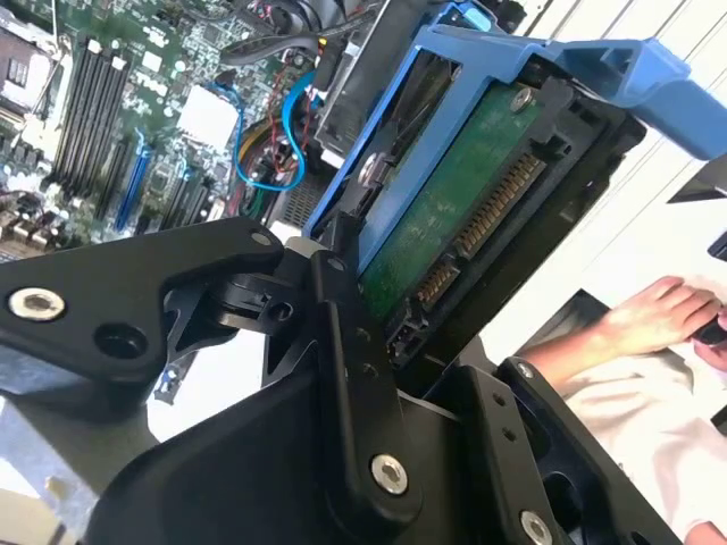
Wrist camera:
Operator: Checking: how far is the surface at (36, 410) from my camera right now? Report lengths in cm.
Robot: About 6.2 cm from the camera.
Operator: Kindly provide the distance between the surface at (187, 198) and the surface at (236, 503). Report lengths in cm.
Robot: I get 43.2 cm.
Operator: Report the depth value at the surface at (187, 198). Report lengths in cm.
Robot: About 44.8 cm.
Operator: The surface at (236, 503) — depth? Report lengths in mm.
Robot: Depth: 58 mm.
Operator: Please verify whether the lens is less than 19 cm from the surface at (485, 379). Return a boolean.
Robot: true
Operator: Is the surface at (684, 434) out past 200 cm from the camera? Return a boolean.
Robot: false
